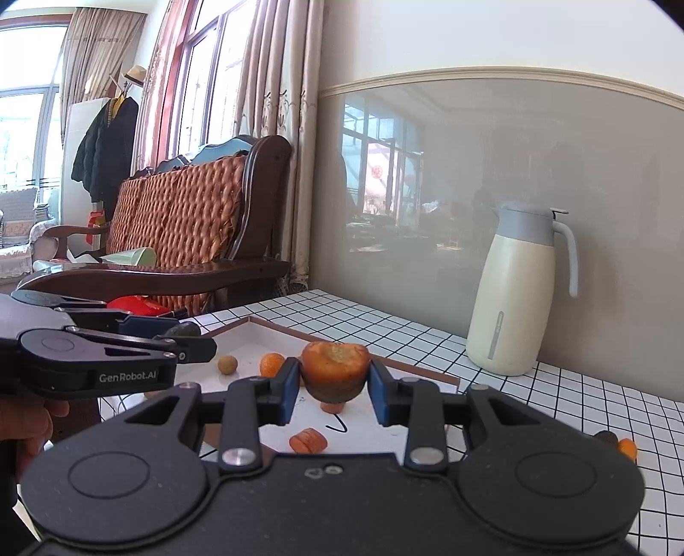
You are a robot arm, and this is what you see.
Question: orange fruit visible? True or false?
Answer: true

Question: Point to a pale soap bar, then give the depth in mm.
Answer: I can't answer that: there isn't a pale soap bar in the photo.

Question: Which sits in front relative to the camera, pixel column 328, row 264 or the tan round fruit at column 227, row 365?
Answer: Pretty sure it's the tan round fruit at column 227, row 365.

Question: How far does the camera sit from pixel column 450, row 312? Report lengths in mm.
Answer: Roughly 648 mm from the viewpoint.

